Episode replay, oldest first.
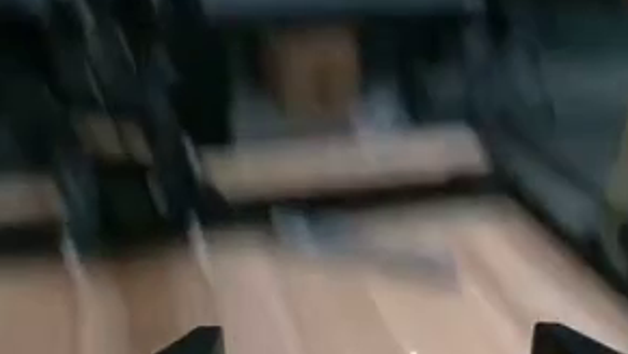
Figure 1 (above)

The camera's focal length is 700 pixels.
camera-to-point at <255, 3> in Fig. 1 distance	38.3 inches.
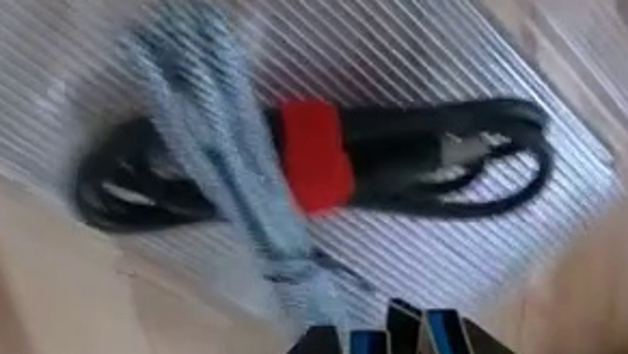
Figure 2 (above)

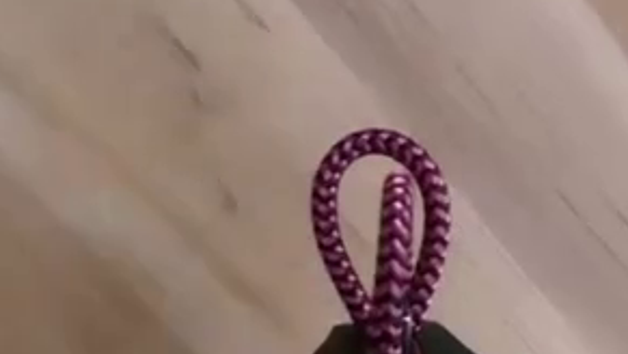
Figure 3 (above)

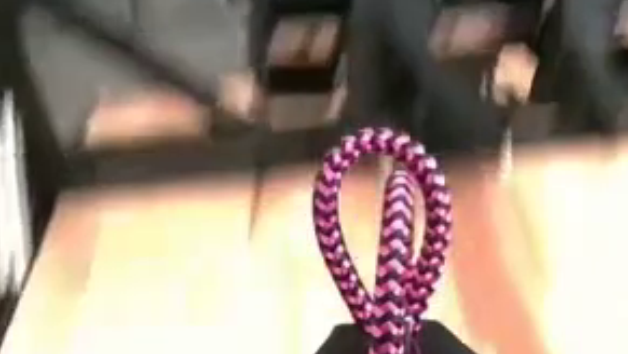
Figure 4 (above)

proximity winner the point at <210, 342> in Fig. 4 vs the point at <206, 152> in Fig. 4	The point at <210, 342> in Fig. 4.
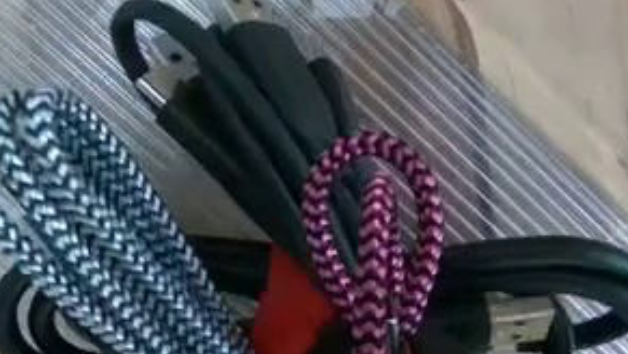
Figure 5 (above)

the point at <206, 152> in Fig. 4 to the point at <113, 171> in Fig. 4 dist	3.5 inches.
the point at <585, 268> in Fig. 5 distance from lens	5.2 inches.
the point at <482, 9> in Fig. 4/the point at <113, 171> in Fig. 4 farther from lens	The point at <113, 171> in Fig. 4.
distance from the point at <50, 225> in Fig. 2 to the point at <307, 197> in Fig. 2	3.1 inches.
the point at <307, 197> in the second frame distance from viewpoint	8.1 inches.
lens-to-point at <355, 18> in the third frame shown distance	4.9 inches.
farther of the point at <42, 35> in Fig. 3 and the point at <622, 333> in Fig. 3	The point at <622, 333> in Fig. 3.
